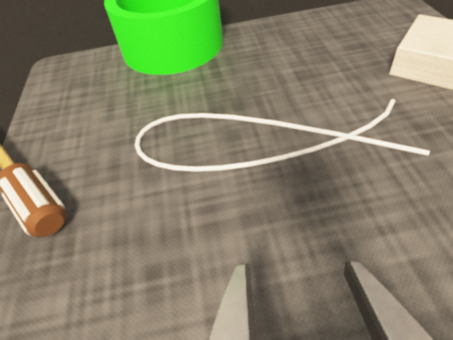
In the wrist camera image, the vertical offset of the roll of tape near (x=166, y=33) from the gripper's pointing line is 65 millimeters up.
To center on the screwdriver near (x=30, y=197), the arm must translate left.
From the hand's current position, the roll of tape near (x=166, y=33) is to the left.
The Euclidean distance from the gripper fingertips to point (x=260, y=282) is 49 millimeters.
As shown by the wrist cam, the gripper reaches point (x=278, y=34) in aim by moving up.
